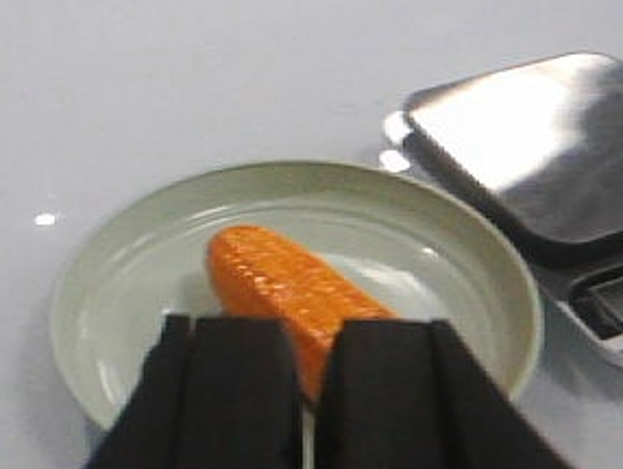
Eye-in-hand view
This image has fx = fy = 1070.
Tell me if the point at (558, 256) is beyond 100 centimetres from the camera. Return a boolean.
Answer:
false
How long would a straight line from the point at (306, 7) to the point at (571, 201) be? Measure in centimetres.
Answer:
roughly 31.1 centimetres
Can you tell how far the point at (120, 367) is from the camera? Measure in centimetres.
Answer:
roughly 43.1 centimetres
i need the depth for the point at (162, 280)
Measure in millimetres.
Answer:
roughly 476 millimetres
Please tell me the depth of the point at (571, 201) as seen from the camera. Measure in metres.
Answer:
roughly 0.477 metres
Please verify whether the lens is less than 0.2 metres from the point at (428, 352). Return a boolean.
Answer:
true
